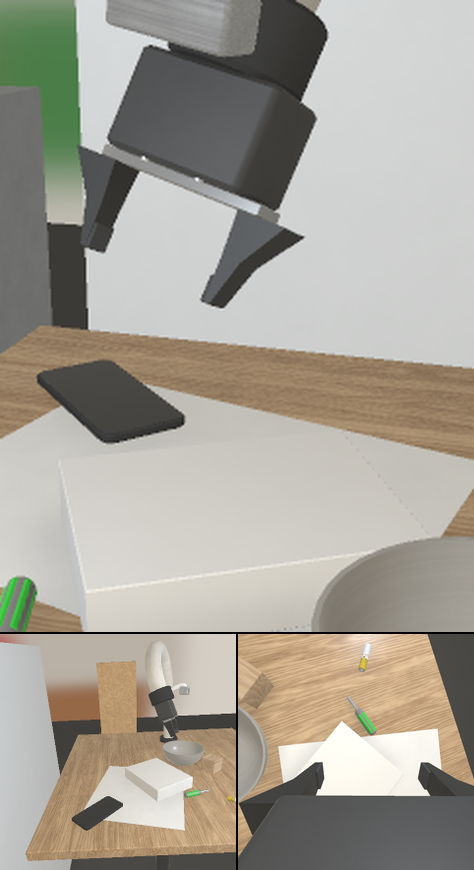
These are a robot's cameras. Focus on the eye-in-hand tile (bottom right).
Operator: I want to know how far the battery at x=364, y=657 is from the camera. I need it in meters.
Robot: about 0.292 meters
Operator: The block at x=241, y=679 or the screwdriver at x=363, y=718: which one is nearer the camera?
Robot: the block
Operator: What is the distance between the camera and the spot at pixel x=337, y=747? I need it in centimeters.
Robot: about 25.9 centimeters
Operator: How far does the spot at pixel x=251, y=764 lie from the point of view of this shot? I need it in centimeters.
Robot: about 26.7 centimeters
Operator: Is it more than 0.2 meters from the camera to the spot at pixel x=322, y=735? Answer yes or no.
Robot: yes
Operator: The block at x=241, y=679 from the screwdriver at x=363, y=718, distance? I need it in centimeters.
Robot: about 19.9 centimeters
